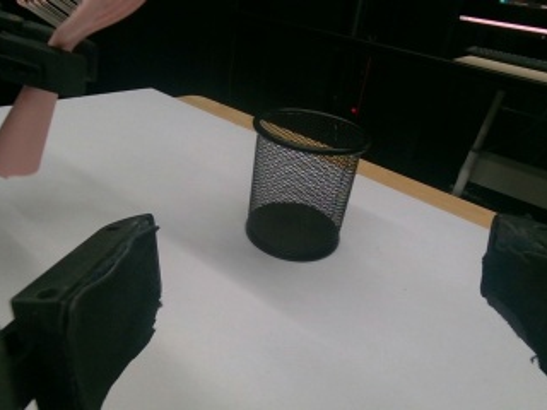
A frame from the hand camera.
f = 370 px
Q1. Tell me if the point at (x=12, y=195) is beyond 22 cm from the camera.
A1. yes

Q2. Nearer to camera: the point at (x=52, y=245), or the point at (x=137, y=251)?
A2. the point at (x=137, y=251)

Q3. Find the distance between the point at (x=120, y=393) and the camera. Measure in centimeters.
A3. roughly 19.0 cm

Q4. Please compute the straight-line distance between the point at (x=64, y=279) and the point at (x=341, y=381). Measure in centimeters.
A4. roughly 18.7 cm

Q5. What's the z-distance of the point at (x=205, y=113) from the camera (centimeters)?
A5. roughly 57.8 cm

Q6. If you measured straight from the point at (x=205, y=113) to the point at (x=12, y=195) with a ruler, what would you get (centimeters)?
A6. roughly 31.0 cm

